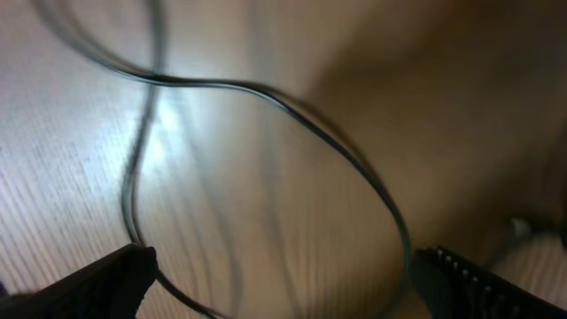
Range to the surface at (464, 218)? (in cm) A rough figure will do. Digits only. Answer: 22
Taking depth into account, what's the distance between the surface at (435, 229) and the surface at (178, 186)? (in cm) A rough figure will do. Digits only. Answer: 20
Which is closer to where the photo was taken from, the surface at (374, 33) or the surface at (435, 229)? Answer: surface at (374, 33)
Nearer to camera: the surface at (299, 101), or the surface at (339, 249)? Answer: surface at (299, 101)
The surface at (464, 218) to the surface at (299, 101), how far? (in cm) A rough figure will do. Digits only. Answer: 16
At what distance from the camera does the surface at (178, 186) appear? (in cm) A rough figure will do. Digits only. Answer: 22
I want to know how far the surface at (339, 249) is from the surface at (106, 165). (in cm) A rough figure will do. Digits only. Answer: 19
